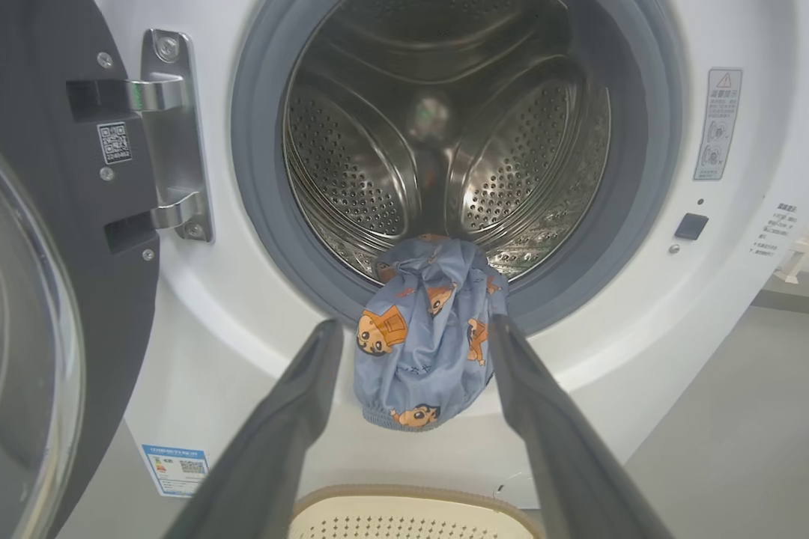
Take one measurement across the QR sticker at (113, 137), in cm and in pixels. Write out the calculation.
Physical span ≈ 2.0 cm
Edge pixels: (110, 122), (119, 162)
Apparent span = sqrt((119 - 110)^2 + (162 - 122)^2) = 41 px
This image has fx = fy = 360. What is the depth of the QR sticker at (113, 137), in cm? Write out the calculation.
Depth = focal length * physical span / apparent span = 360 * 2.0 / 41 = 17.6 cm
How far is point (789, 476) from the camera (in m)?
0.611
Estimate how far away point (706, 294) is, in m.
0.310
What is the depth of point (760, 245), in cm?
28.8
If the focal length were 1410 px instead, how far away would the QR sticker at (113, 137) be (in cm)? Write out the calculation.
Depth = focal length * physical span / apparent span = 1410 * 2.0 / 41 = 68.8 cm
